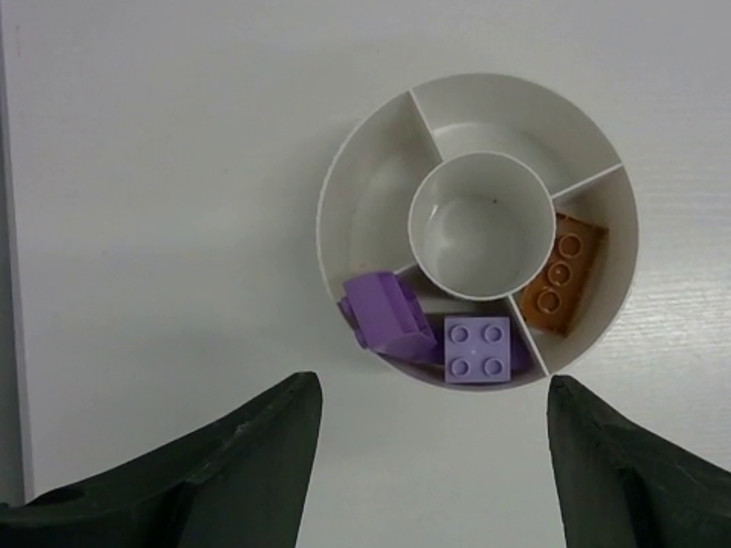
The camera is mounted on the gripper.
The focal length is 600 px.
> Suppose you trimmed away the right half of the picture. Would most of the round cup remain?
no
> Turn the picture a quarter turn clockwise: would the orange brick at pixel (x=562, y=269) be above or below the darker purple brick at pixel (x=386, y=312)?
below
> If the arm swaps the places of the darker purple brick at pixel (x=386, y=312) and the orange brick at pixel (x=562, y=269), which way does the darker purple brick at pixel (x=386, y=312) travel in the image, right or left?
right
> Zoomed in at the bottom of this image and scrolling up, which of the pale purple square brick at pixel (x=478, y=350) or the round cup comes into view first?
the pale purple square brick
